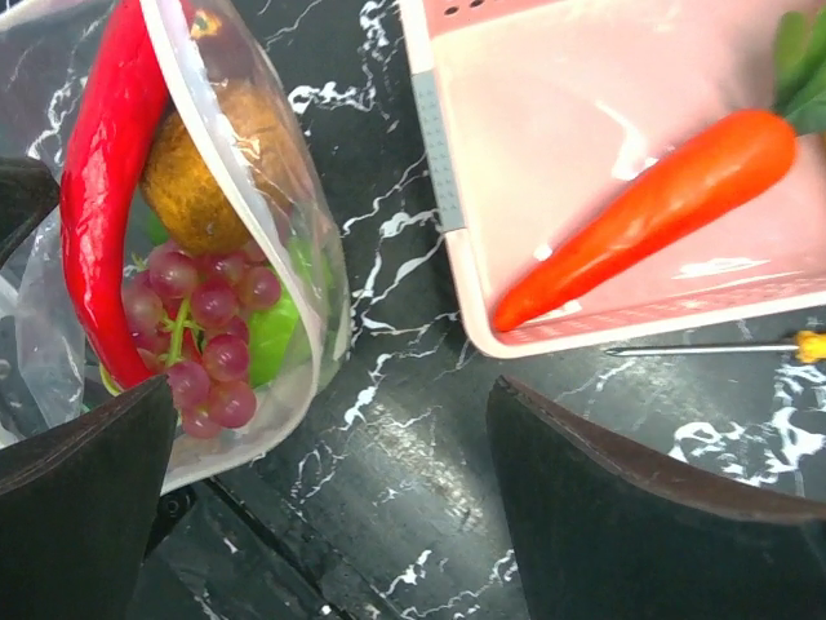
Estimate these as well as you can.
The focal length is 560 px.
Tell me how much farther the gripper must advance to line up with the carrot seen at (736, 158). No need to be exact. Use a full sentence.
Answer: The along-axis distance from the fingertips to the carrot works out to 16 centimetres.
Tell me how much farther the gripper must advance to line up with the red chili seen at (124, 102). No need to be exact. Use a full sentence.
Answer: The along-axis distance from the fingertips to the red chili seen at (124, 102) works out to 9 centimetres.
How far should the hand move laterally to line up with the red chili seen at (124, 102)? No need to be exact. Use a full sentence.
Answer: The arm's lateral step to align the jaws with the red chili seen at (124, 102) is 6 centimetres left.
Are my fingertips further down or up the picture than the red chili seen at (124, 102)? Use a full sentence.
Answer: The fingertips are further down in the picture.
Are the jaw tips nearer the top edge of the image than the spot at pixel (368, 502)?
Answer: Yes.
